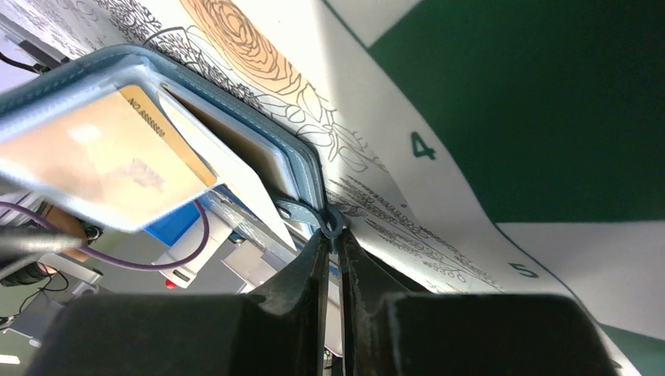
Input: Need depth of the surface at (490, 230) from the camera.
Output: 2.7in
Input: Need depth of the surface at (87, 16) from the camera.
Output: 5.7in
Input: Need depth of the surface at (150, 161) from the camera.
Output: 5.9in
